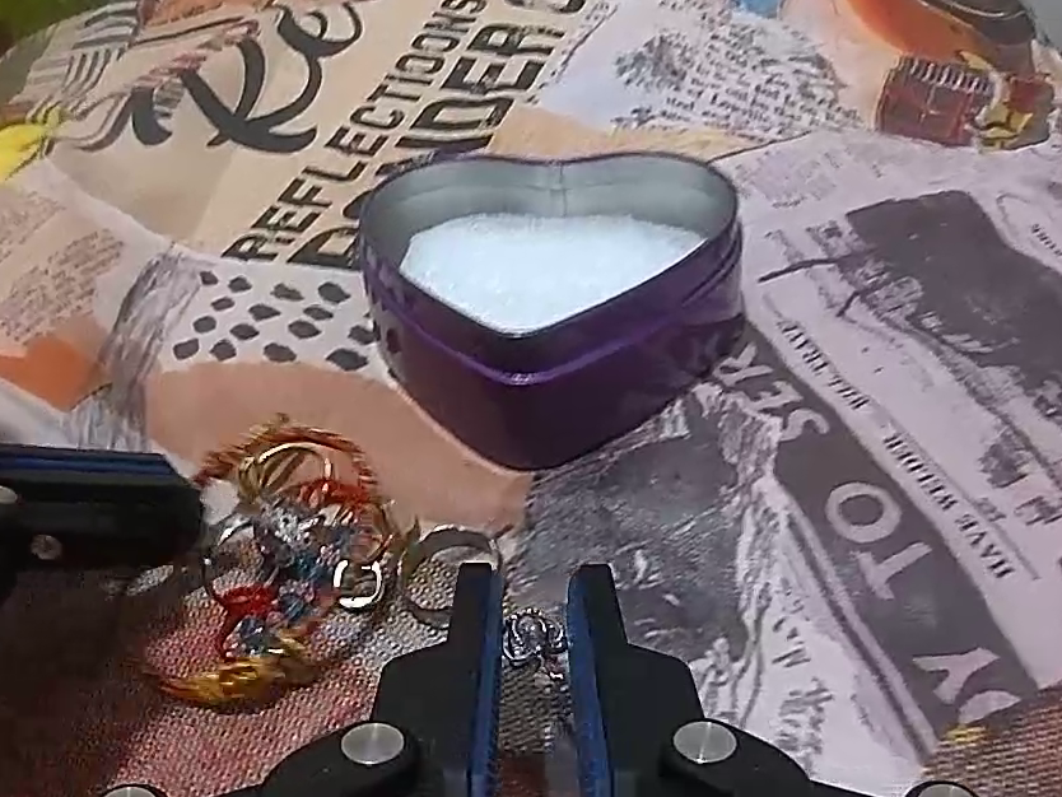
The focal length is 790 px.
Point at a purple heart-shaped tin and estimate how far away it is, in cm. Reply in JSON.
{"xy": [541, 399], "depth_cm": 15.9}
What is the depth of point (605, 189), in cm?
21.9
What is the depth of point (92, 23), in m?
0.95
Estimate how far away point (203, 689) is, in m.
0.13
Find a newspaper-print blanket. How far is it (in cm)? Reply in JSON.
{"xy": [987, 513], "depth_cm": 14.5}
